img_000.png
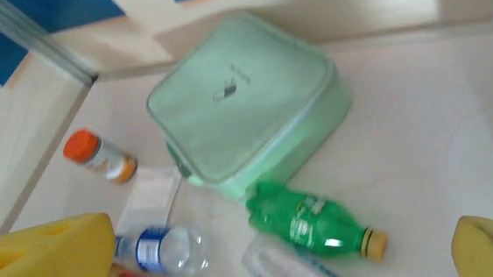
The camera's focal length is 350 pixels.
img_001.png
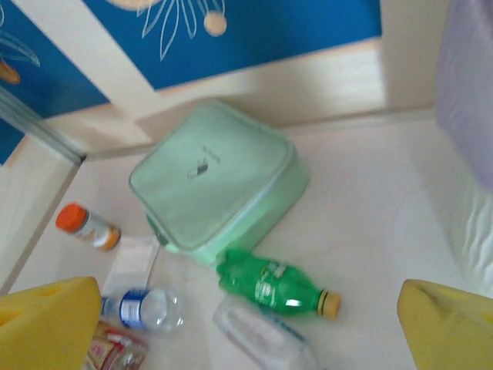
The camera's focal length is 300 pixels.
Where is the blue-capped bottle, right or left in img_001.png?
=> left
